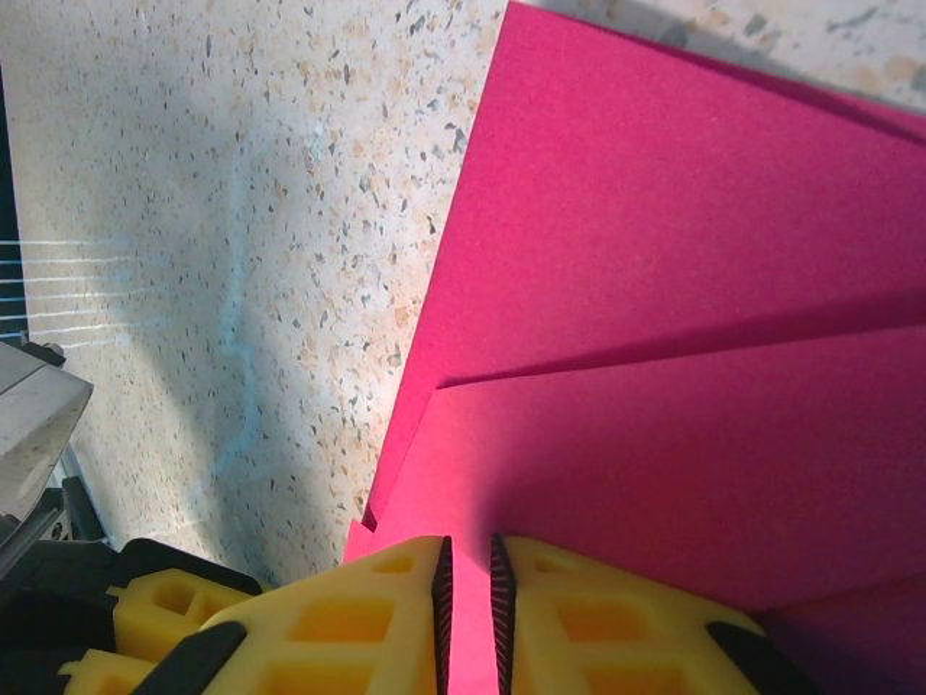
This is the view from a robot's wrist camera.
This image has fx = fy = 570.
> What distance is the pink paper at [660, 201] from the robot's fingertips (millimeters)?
62
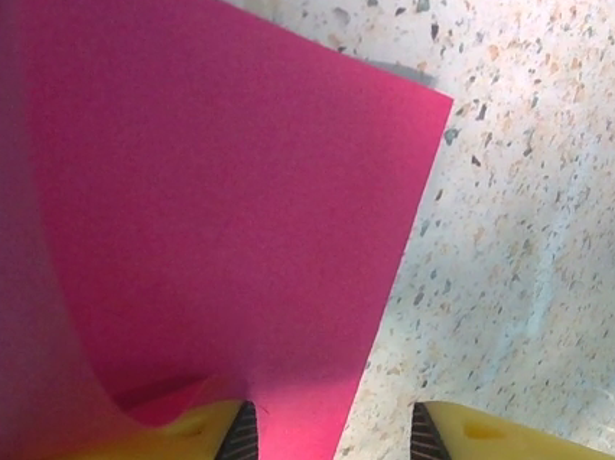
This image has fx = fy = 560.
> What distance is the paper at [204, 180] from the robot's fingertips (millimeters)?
48
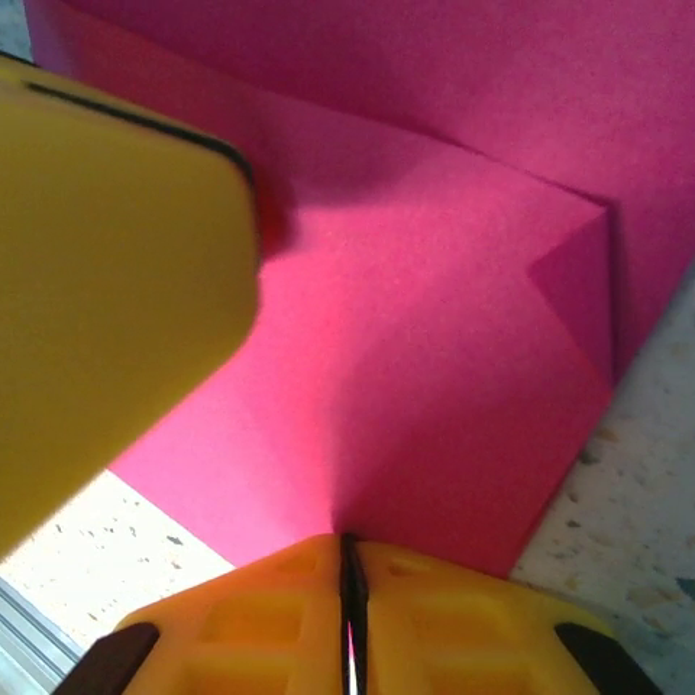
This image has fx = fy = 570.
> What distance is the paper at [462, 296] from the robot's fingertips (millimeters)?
53
